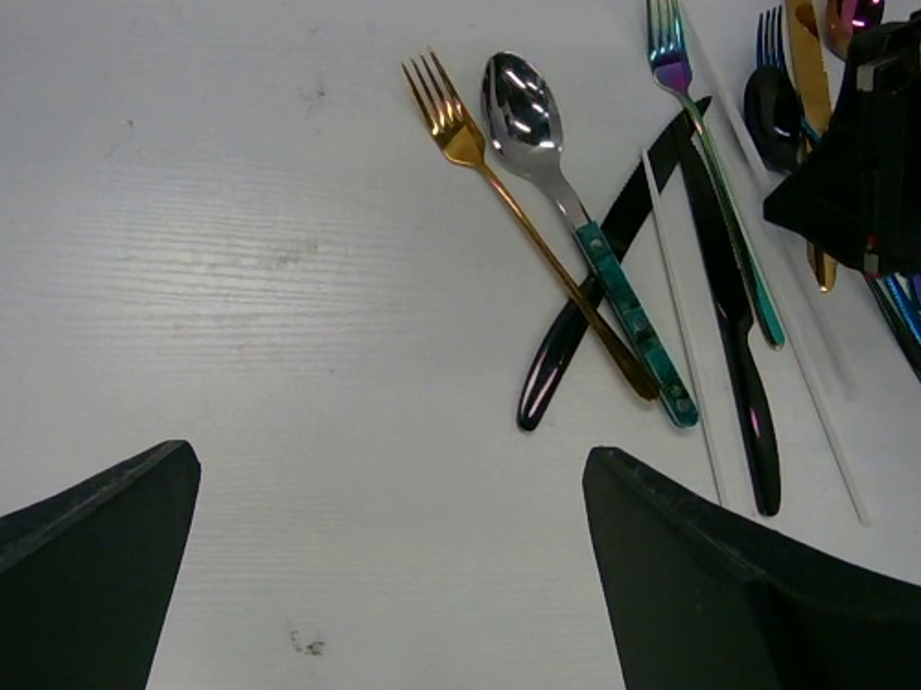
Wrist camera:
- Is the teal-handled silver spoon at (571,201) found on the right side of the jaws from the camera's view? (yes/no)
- Yes
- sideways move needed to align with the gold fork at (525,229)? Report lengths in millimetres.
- Right by 60 mm
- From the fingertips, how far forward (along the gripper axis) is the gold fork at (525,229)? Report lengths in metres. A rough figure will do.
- Approximately 0.21 m
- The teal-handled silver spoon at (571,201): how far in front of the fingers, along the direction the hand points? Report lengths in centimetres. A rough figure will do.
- Approximately 23 cm
